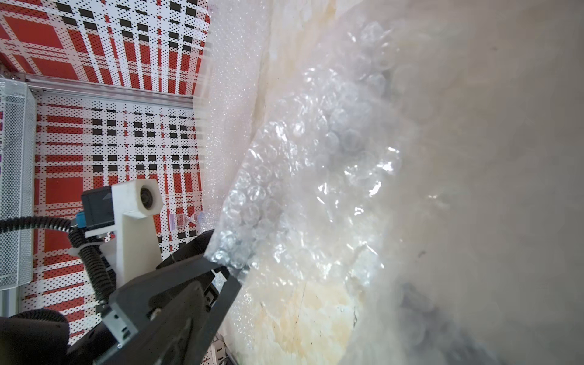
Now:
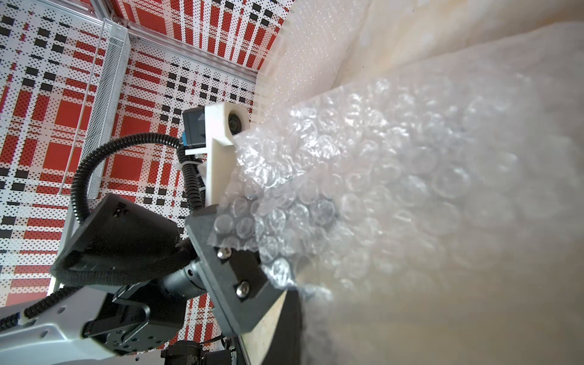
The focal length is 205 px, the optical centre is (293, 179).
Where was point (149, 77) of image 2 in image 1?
[68, 129]
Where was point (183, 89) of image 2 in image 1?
[114, 133]
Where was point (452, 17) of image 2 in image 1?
[327, 29]
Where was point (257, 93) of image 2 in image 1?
[197, 117]
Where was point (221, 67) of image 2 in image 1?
[152, 101]
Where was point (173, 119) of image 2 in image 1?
[110, 167]
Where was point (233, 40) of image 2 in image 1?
[158, 71]
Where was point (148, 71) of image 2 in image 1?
[66, 123]
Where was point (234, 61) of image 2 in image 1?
[165, 91]
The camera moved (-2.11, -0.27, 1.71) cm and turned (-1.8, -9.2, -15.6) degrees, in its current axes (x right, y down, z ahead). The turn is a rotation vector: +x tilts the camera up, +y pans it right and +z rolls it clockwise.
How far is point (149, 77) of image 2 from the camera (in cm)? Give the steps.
In image 1: (68, 129)
Lens distortion: small, but non-square pixels can throw off triangulation
Depth by eye ≈ 66.6 cm
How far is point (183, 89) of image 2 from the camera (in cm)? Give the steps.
In image 1: (114, 133)
Lens distortion: small, but non-square pixels can throw off triangulation
Depth by eye ≈ 71.0 cm
